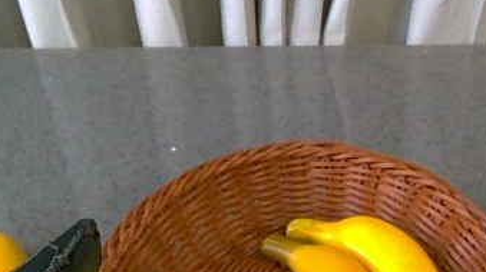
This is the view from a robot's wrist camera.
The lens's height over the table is 309 mm.
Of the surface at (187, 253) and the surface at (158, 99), the surface at (187, 253) is higher.
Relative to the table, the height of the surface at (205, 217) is 42 mm.
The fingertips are 234 mm off the table.
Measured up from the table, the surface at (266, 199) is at 38 mm.
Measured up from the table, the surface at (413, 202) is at 52 mm.
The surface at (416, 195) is 57 mm above the table.
